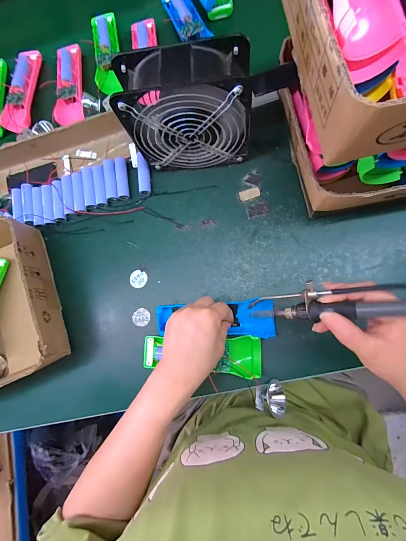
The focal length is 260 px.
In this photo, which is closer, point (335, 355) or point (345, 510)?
point (345, 510)

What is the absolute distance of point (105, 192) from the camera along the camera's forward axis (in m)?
0.412

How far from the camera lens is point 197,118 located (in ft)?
0.978

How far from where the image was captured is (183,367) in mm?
265

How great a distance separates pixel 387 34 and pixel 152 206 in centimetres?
31.4

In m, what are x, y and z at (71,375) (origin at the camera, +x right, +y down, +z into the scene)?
(-0.201, 0.160, 0.403)

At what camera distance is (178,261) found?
0.392 meters

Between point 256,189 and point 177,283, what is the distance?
17.9cm

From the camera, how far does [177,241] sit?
0.397m

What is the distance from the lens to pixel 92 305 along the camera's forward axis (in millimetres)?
409

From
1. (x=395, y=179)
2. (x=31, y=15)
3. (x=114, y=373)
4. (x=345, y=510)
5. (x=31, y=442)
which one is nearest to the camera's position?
(x=345, y=510)

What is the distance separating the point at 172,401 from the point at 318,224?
290mm

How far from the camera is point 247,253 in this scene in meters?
0.376

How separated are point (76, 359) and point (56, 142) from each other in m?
0.346

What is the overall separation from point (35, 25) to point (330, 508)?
1010mm

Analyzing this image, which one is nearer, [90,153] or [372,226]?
[372,226]

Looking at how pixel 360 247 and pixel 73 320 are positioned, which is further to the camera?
pixel 73 320

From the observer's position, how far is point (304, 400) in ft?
1.296

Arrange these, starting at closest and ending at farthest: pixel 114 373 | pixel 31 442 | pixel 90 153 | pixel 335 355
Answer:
pixel 335 355 < pixel 114 373 < pixel 90 153 < pixel 31 442

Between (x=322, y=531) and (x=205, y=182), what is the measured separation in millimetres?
385

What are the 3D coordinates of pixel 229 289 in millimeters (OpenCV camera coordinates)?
(37, 27, 371)

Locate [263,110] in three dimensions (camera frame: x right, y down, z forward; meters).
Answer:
(0.092, -0.240, 0.396)

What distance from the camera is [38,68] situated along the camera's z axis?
1.584 ft
